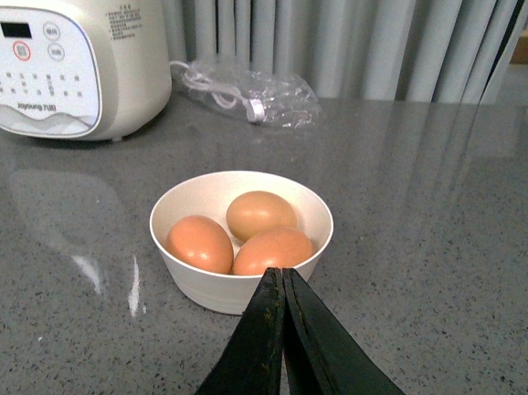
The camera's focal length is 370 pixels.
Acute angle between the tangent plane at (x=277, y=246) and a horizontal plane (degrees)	7
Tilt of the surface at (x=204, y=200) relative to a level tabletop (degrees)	68
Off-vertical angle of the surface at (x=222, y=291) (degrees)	17
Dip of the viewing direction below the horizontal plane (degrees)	31
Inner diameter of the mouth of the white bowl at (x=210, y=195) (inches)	4
